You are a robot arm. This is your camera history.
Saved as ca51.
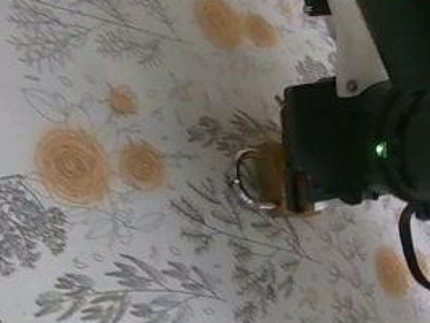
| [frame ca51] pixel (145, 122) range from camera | 35.5 cm |
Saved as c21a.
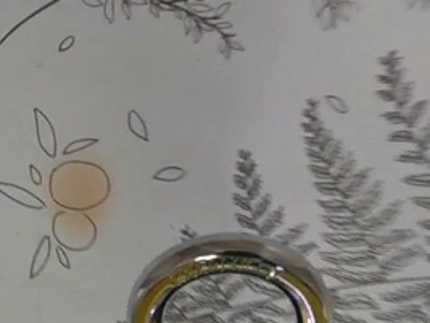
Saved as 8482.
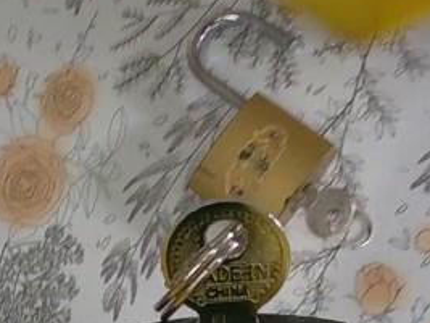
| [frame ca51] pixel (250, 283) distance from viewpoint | 36.0 cm |
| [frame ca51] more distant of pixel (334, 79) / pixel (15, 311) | Pixel (334, 79) |
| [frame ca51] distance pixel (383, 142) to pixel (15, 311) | 17.5 cm |
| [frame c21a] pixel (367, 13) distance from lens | 13.3 cm |
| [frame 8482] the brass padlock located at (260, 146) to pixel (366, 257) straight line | 5.9 cm |
